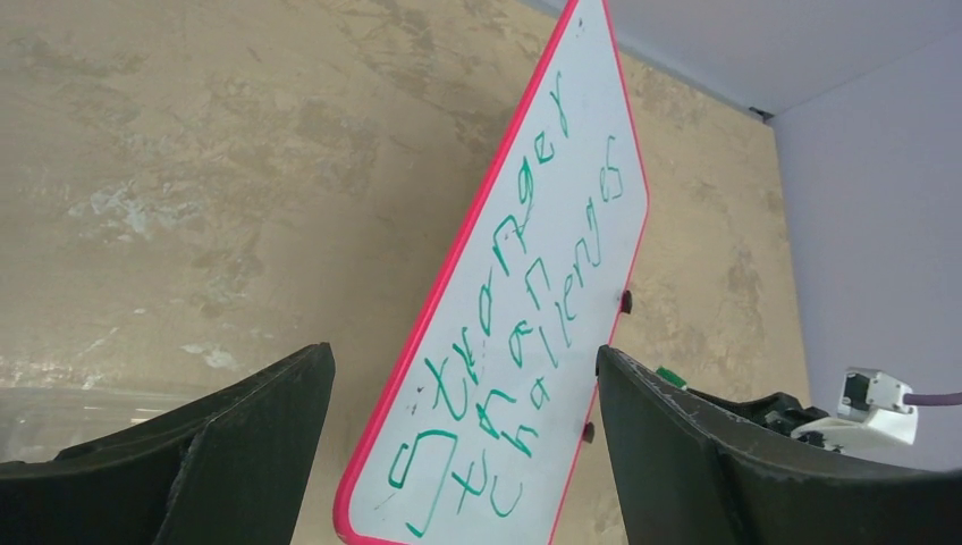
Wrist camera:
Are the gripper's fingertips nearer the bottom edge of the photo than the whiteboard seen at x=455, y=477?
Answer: No.
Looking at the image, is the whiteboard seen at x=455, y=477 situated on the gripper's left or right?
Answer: From what I can see, left.
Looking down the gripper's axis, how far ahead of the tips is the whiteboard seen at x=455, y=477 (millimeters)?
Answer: About 23 mm along the axis.
